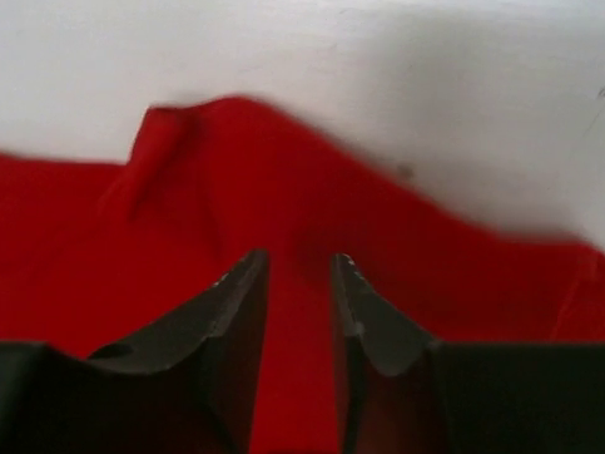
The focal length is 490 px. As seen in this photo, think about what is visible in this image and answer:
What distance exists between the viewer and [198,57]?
0.19 m

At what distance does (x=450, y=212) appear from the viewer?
0.633 ft

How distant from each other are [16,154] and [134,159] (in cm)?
7.6

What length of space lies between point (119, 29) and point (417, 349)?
181 mm

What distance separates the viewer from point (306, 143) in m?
0.19

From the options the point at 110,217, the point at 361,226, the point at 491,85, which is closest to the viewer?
the point at 491,85

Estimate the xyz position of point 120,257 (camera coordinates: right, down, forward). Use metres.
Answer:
(-0.086, 0.014, 0.235)

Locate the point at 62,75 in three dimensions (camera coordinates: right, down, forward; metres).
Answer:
(-0.104, -0.065, 0.212)

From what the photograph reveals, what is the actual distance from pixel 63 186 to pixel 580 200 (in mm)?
219

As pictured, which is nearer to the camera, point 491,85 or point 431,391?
point 431,391

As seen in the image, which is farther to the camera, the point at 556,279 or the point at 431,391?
the point at 556,279

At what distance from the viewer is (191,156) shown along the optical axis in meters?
0.20

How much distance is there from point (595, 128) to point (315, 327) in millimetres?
139

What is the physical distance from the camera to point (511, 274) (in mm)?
192

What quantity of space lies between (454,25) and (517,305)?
0.11m

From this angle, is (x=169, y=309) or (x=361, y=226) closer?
(x=361, y=226)

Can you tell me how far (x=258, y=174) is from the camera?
196 mm

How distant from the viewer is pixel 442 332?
0.21 metres

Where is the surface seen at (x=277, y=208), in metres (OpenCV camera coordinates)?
(-0.010, -0.008, 0.200)

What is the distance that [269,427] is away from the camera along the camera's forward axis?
263 millimetres

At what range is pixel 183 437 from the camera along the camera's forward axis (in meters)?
0.06

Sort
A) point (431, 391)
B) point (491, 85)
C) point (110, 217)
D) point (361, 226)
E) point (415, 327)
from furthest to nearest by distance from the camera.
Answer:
point (110, 217)
point (361, 226)
point (491, 85)
point (415, 327)
point (431, 391)

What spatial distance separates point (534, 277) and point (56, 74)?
217 millimetres
